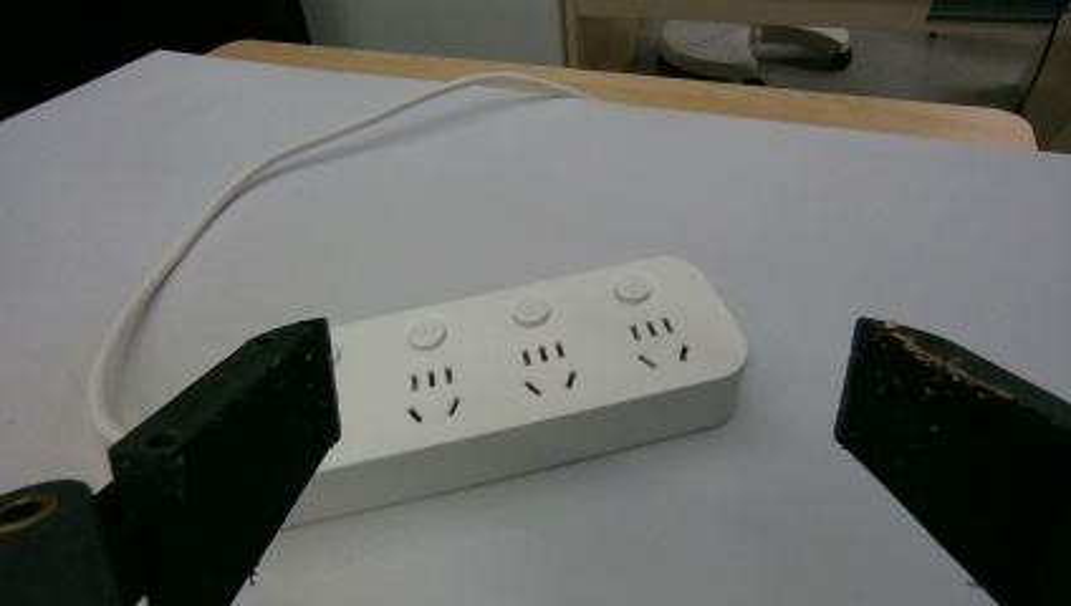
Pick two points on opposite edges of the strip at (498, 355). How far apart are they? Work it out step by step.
Physical size ≈ 7.2 cm
Endpoints: (485, 293), (524, 470)
Size in the image = √((524 - 485)² + (470 - 293)²) = 181 px
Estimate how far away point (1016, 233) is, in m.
0.26
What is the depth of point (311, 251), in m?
0.31
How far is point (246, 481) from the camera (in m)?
0.07
